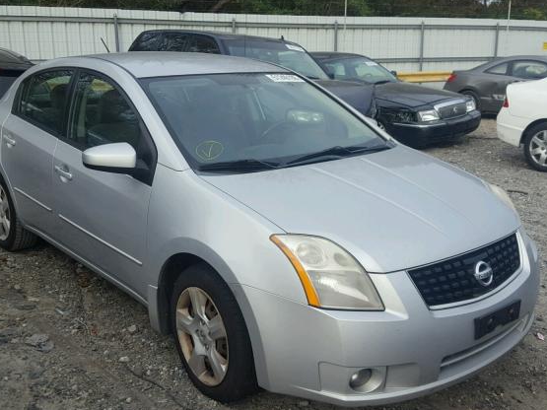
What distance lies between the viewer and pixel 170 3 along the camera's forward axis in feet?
76.7

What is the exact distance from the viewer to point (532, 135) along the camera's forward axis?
8.68 meters

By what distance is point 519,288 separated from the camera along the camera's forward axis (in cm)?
313

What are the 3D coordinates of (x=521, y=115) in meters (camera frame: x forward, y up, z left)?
(8.76, 1.18, -3.28)

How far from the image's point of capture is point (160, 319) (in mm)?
3463

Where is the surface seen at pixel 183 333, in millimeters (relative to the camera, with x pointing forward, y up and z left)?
(3359, -647, 451)

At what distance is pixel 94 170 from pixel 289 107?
126cm

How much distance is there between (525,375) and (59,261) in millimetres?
3424

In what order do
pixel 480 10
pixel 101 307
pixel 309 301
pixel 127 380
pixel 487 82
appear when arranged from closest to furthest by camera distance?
1. pixel 309 301
2. pixel 127 380
3. pixel 101 307
4. pixel 487 82
5. pixel 480 10

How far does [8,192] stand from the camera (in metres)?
5.00

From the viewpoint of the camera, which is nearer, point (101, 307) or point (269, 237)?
point (269, 237)

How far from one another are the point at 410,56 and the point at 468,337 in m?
18.0

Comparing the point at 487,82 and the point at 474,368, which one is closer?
the point at 474,368

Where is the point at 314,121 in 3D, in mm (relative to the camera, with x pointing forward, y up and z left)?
(4123, 518, -257)

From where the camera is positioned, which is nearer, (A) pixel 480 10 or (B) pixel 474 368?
(B) pixel 474 368

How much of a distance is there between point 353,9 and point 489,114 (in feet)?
41.6

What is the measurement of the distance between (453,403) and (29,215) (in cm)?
312

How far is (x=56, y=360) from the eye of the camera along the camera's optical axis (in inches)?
145

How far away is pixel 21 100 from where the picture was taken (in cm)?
495

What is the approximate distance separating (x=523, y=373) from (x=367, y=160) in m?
1.42

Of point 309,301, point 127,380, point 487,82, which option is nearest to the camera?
point 309,301

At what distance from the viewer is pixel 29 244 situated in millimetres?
5209

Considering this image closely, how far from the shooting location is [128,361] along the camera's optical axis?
3681mm
